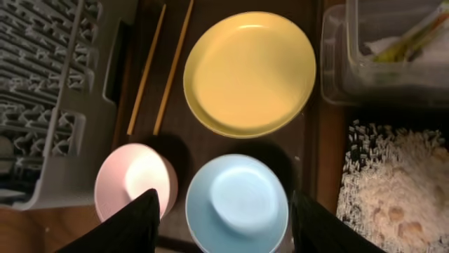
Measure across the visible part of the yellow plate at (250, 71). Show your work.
Physical size ≈ 18.6 cm
Edges: (184, 74), (315, 74)
Apparent size = 315 - 184 = 131 px
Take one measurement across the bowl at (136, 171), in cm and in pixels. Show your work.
Physical size ≈ 11.7 cm
Edges: (95, 183), (177, 179)
Apparent size = √((177 - 95)² + (183 - 179)²) = 82 px
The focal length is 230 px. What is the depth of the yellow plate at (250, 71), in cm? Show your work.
Depth = focal length · physical size / apparent size = 230 · 18.6 / 131 = 32.7 cm
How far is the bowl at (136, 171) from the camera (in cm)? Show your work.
Depth = focal length · physical size / apparent size = 230 · 11.7 / 82 = 32.8 cm
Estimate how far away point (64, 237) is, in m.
0.38
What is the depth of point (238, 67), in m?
0.34
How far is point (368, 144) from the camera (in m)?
0.27
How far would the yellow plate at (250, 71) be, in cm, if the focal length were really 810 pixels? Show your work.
Depth = focal length · physical size / apparent size = 810 · 18.6 / 131 = 115.0 cm
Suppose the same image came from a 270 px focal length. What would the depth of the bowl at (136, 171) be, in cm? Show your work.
Depth = focal length · physical size / apparent size = 270 · 11.7 / 82 = 38.5 cm
